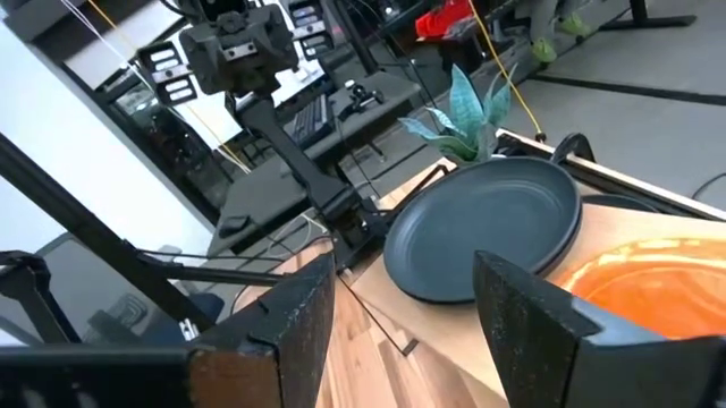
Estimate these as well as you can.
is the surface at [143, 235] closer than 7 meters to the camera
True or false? True
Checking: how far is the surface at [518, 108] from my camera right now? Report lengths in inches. That's 110 inches.
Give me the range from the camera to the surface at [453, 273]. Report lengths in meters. Somewhere near 0.35 meters.
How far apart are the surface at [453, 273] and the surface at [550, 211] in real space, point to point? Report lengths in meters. I'd say 0.10 meters.
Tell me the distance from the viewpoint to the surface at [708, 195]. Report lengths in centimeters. 143 centimeters from the camera.
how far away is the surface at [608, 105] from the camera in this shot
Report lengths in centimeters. About 223 centimeters.
